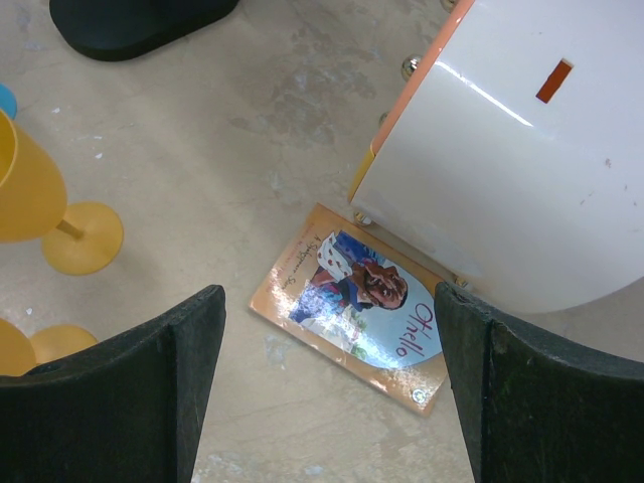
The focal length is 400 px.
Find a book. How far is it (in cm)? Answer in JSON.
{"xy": [340, 291], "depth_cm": 39.2}
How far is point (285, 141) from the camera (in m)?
0.439
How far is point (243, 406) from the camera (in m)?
0.361
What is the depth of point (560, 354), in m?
0.078
